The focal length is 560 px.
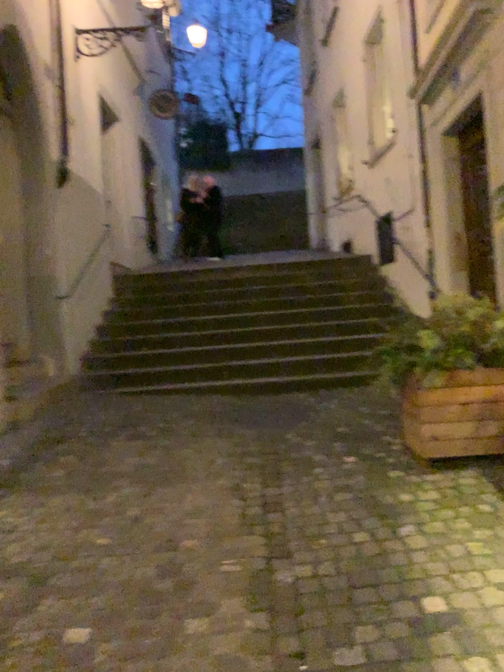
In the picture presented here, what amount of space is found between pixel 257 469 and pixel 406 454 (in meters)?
0.91

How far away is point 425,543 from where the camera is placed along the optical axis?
240 centimetres

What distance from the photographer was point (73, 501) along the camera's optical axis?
3180mm

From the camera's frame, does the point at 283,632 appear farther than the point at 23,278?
No

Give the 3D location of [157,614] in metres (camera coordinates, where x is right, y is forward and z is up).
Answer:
(-0.35, 2.11, -1.07)

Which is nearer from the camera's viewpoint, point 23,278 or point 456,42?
point 456,42

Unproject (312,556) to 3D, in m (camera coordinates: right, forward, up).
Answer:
(0.27, 2.45, -0.99)

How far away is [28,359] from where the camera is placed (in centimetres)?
456

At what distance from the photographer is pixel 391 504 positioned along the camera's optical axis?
280cm

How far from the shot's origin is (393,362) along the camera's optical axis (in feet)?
10.8

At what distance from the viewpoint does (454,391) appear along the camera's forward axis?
120 inches

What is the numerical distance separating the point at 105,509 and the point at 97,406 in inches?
77.5

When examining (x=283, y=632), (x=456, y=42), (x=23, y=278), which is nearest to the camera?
(x=283, y=632)

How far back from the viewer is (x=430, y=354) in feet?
10.4

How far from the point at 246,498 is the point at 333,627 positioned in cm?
114

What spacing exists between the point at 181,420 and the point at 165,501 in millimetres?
1519

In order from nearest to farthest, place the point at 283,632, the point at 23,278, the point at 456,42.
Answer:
the point at 283,632 → the point at 456,42 → the point at 23,278

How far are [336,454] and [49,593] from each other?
75.9 inches

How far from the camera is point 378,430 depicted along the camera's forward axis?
3.97 m

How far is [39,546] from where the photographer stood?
8.87ft

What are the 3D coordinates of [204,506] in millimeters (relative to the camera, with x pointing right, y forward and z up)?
(-246, 3006, -952)

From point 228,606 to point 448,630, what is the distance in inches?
31.3
